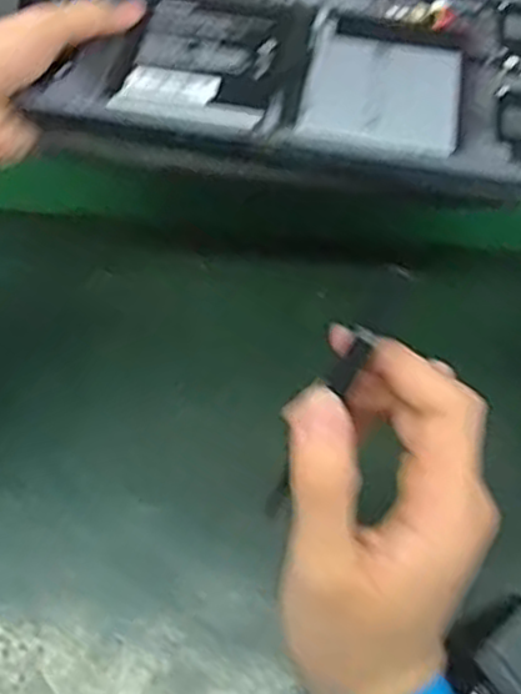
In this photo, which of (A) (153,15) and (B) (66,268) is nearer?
(A) (153,15)

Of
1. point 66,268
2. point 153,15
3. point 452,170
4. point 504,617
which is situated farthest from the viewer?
point 66,268

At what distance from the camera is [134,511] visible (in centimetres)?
43.7

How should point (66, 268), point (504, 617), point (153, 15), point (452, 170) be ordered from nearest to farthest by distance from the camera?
point (504, 617) → point (452, 170) → point (153, 15) → point (66, 268)

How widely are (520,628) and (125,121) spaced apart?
0.890 ft

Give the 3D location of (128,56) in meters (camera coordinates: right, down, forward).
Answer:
(-0.068, -0.148, 0.415)

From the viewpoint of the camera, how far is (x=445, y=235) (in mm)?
482

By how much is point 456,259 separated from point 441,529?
22.2 centimetres

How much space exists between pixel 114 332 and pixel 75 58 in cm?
15.5

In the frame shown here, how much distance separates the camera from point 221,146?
1.309 ft

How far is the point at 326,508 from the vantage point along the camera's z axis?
29.1cm

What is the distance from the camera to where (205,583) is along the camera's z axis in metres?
0.414

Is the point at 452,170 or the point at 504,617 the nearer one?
the point at 504,617

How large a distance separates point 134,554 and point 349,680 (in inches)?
5.80

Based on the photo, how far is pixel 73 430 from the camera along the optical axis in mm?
459

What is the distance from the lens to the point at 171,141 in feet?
1.316

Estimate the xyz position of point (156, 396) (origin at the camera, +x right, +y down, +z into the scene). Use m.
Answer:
(-0.056, 0.024, 0.468)

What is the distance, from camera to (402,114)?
0.400m

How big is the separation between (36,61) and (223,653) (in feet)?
0.936

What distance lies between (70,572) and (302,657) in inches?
6.14

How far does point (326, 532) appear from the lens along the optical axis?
29.2 cm

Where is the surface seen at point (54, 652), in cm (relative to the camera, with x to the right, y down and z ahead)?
(-9.3, 13.3, 40.8)

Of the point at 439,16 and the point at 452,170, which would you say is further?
the point at 439,16
